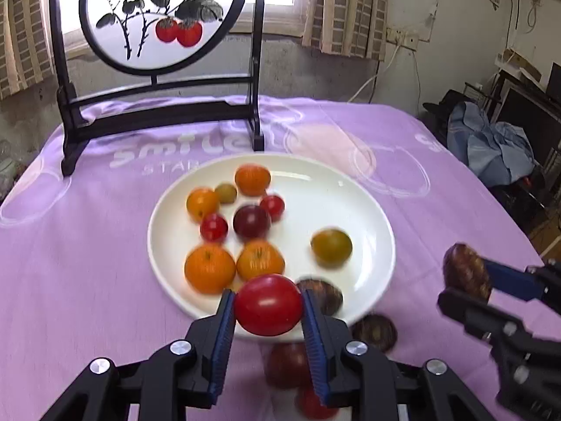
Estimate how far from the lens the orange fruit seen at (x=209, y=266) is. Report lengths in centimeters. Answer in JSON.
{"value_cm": 21.5}

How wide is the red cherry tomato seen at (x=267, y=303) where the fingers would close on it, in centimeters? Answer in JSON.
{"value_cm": 2.9}

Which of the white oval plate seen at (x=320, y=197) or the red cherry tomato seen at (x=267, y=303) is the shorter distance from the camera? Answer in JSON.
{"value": "red cherry tomato"}

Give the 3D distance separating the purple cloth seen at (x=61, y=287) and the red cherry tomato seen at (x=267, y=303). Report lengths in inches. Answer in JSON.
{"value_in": 9.8}

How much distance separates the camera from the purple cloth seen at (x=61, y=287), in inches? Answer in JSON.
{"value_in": 8.7}

